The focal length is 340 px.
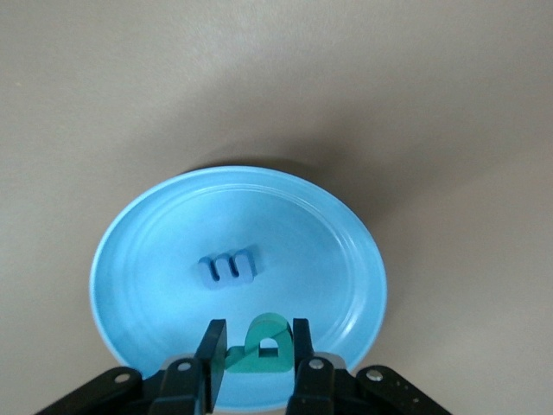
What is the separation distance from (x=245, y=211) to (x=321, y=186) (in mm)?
53

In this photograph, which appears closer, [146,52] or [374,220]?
[146,52]

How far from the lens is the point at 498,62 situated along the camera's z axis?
20.0 centimetres

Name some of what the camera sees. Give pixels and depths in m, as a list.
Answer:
- table [69, 207]: 0.221 m

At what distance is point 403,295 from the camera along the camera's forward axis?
25.9 cm

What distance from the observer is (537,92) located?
0.208 m

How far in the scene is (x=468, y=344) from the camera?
0.281 metres

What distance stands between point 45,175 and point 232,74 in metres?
0.136

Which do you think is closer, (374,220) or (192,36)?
(192,36)

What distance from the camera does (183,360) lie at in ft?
0.389

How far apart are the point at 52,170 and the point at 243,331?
6.78 inches

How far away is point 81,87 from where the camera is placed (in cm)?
19.5

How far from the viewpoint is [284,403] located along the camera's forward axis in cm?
25.5

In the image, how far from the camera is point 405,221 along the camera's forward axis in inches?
9.30

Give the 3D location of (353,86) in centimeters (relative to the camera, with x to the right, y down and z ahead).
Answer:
(4.5, -7.5, 20.1)

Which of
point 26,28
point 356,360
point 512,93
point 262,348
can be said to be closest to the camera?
point 262,348

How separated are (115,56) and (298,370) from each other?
0.623 ft

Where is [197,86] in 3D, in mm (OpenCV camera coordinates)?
(-48, -74, 197)
